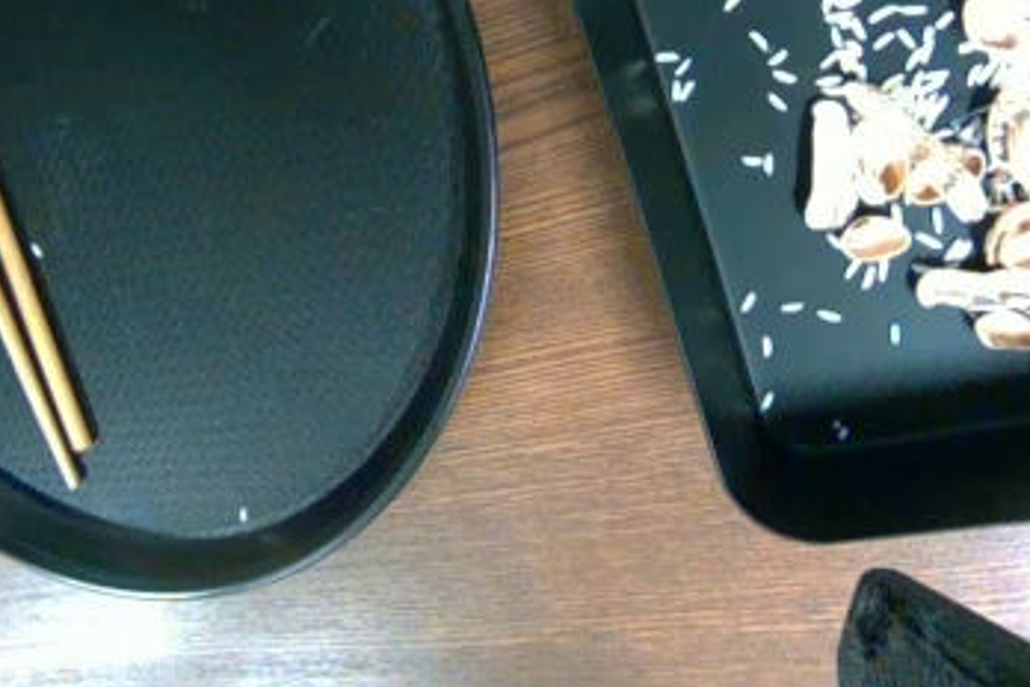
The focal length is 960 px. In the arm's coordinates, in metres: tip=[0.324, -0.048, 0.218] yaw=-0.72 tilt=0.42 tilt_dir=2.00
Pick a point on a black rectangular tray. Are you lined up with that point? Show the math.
Black rectangular tray: pixel (717, 327)
Going straight down, the gripper lands at: (651, 222)
Gap right in the picture ~ 0.020 m
Gap up in the picture ~ -0.035 m
Picture right, in the arm's axes = (cos(yaw), sin(yaw)) = (cos(-0.72), sin(-0.72)) = (0.752, -0.659)
Picture up, in the arm's axes = (-sin(yaw), cos(yaw)) = (0.659, 0.752)
Move = gap right * picture right + gap up * picture up = 0.020 * (0.752, -0.659) + (-0.035) * (0.659, 0.752) = (-0.008, -0.040) m
New position = tip + move = (0.324, -0.048) + (-0.008, -0.040) = (0.316, -0.088) m
Distance to move = sqrt((-0.008)**2 + (-0.040)**2) = 0.041 m
Lined up (within 0.02 m)? 0.041 >= 0.02, so no
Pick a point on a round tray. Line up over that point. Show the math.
Round tray: pixel (392, 90)
Going straight down, the gripper lands at: (651, 222)
Gap right in the picture ~ -0.089 m
Gap up in the picture ~ 0.032 m
Picture right, in the arm's axes = (cos(yaw), sin(yaw)) = (cos(-0.72), sin(-0.72)) = (0.752, -0.659)
Picture up, in the arm's axes = (-sin(yaw), cos(yaw)) = (0.659, 0.752)
Move = gap right * picture right + gap up * picture up = -0.089 * (0.752, -0.659) + 0.032 * (0.659, 0.752) = (-0.046, 0.083) m
New position = tip + move = (0.324, -0.048) + (-0.046, 0.083) = (0.278, 0.035) m
Distance to move = sqrt((-0.046)**2 + 0.083**2) = 0.095 m
Already lined up (within 0.02 m)? 0.095 >= 0.02, so no
